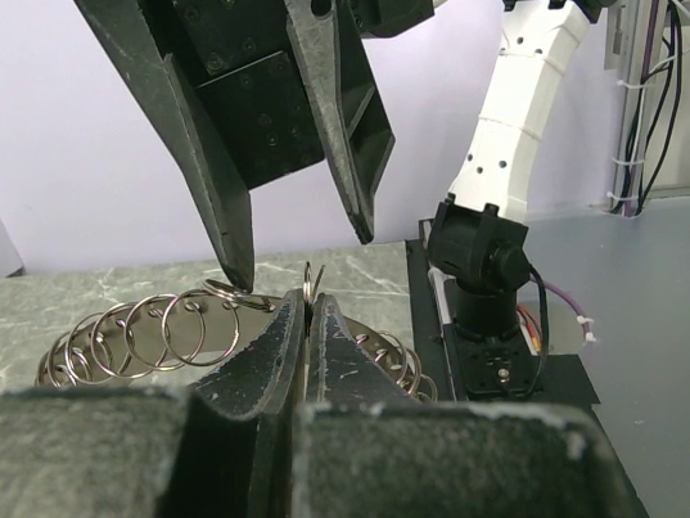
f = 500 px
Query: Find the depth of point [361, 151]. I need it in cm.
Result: 19.5 centimeters.
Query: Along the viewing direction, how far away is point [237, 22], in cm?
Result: 18.2 centimeters.
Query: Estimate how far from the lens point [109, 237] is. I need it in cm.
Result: 85.3 centimeters.
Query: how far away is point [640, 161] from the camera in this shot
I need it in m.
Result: 0.712 meters.
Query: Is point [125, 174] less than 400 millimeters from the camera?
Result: No.
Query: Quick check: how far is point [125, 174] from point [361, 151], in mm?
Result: 708 millimeters.
